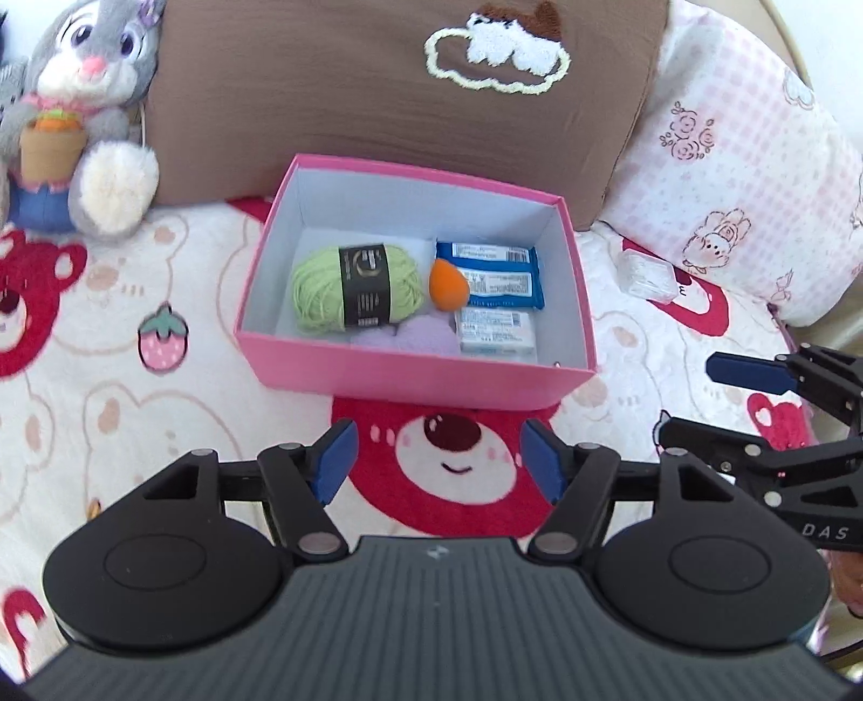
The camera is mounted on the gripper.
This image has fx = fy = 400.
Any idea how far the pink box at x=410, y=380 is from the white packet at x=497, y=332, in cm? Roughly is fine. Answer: 12
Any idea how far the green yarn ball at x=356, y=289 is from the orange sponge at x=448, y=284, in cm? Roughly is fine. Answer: 9
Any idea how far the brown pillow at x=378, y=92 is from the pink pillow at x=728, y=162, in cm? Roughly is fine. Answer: 46
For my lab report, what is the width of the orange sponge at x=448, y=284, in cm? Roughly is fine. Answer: 4
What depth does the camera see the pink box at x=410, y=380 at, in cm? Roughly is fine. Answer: 33
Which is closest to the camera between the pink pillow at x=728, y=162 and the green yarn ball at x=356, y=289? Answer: green yarn ball
